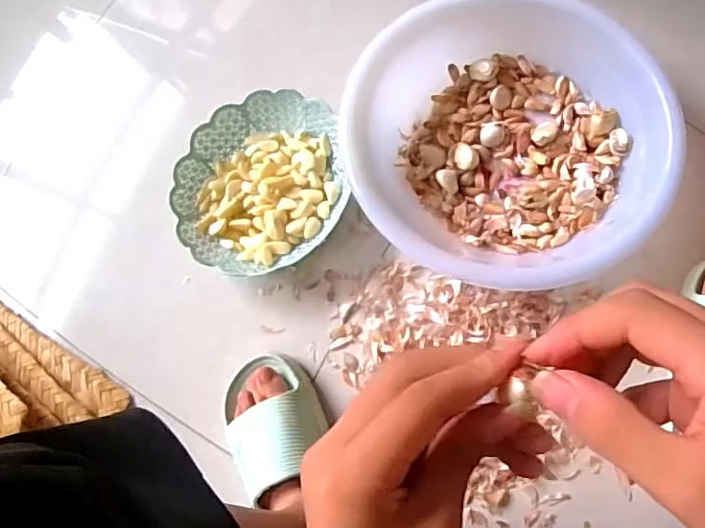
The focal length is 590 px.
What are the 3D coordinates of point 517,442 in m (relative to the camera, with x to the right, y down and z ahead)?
(0.056, 0.061, 0.189)

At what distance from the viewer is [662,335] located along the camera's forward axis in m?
0.146

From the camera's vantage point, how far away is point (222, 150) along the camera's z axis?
2.227 feet

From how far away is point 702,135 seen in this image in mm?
599

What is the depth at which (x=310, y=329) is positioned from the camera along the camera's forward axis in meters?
0.642

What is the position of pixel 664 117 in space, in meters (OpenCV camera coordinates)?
(0.301, -0.165, 0.529)

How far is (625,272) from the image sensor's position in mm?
581

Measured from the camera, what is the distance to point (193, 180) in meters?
0.668

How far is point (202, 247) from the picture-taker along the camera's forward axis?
64.8 centimetres

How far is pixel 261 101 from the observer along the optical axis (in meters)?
0.664

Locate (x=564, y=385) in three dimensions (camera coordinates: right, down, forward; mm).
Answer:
(62, 35, 161)

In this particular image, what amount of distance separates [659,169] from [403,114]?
280mm

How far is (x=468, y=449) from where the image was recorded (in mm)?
182
